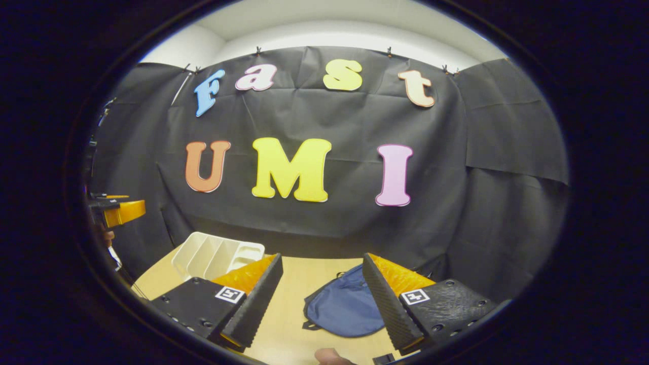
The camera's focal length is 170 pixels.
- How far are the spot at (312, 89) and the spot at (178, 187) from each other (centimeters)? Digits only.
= 89
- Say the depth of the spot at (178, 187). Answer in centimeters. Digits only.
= 67
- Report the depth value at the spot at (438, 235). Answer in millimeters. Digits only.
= 651
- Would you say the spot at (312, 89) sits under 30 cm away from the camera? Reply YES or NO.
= NO
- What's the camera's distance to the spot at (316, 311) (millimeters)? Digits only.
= 399
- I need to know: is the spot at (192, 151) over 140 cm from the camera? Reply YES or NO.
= NO
